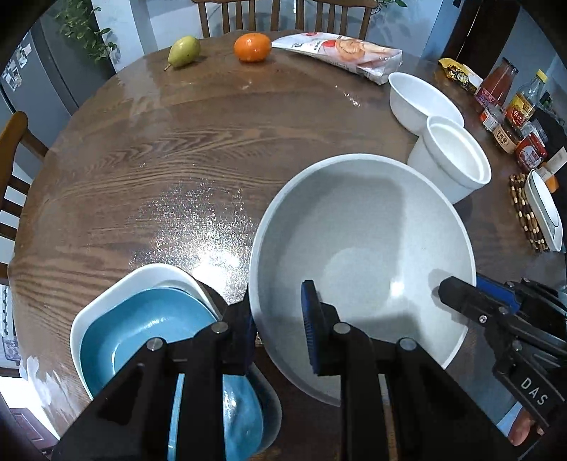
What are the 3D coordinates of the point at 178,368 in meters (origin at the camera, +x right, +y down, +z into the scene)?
(-0.040, 0.052, 0.063)

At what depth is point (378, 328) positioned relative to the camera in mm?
134

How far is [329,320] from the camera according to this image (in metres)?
0.085

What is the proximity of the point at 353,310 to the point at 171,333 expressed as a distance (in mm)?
129

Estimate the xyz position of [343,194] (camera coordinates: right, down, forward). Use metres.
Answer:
(0.038, -0.024, 0.135)

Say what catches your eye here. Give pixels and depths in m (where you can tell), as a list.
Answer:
- blue dish [142,326]: 0.120 m
- snack bag [340,53]: 0.245 m
- white dish [117,287]: 0.112 m
- pear [184,51]
- round table [177,160]: 0.191 m
- large grey speckled bowl [361,248]: 0.154 m

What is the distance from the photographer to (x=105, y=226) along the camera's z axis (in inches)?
6.34

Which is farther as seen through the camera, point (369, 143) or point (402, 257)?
point (369, 143)

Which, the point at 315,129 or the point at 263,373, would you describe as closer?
the point at 263,373

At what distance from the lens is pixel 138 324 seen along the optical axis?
11.9 centimetres

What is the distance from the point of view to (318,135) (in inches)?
8.29

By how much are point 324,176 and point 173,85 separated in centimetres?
31.1

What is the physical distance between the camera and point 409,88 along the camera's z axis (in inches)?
8.82

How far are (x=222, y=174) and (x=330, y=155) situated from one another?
10.5 centimetres

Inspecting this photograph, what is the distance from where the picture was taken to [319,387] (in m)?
0.084

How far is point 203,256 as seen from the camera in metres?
0.157

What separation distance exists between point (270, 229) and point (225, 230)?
7.1 centimetres
